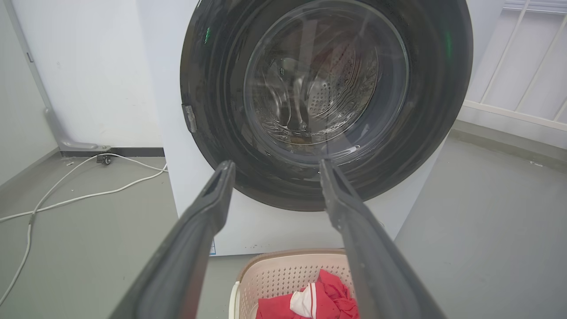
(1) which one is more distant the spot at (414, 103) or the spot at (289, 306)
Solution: The spot at (289, 306)
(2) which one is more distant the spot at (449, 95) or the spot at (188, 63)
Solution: The spot at (449, 95)
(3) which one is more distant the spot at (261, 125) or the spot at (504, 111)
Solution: The spot at (504, 111)
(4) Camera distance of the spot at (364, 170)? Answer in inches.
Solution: 18.9 inches
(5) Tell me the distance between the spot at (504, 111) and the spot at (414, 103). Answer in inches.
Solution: 60.8 inches
